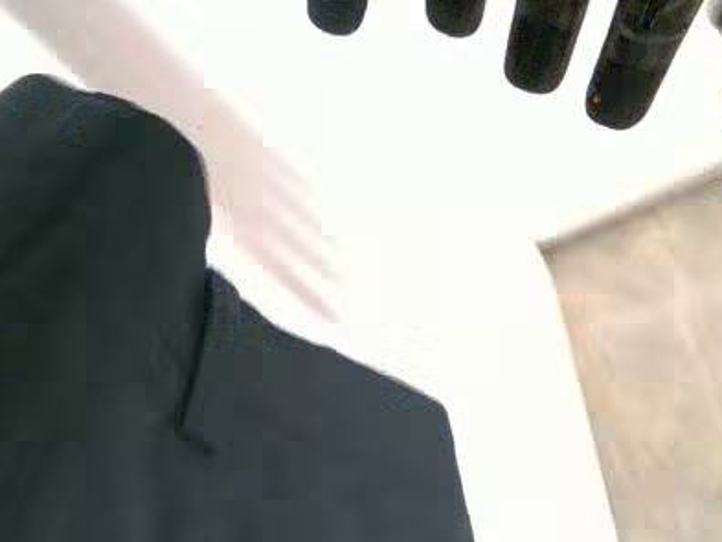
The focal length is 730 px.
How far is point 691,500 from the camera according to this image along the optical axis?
2.192ft

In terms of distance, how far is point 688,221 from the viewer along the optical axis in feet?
2.77

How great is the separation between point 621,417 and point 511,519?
296mm

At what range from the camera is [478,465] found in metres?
0.50

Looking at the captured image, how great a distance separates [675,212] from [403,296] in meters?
0.49

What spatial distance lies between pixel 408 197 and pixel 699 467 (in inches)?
14.61

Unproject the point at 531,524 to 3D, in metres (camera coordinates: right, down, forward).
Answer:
(0.124, 0.185, 0.531)

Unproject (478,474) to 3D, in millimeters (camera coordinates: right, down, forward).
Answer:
(79, 137, 490)

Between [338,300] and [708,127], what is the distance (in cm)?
56.6

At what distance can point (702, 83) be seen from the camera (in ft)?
2.49

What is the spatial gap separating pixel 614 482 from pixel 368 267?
390 mm

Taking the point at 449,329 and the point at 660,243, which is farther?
the point at 660,243

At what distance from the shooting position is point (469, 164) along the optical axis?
805 mm

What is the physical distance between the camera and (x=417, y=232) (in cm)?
59.3

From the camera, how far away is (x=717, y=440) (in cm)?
68.6

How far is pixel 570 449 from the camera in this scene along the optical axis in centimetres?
67.9

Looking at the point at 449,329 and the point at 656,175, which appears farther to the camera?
the point at 656,175

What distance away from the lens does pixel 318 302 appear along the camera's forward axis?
418 millimetres

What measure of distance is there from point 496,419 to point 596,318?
1.077 feet

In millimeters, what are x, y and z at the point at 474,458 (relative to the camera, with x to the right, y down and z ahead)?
(77, 128, 497)
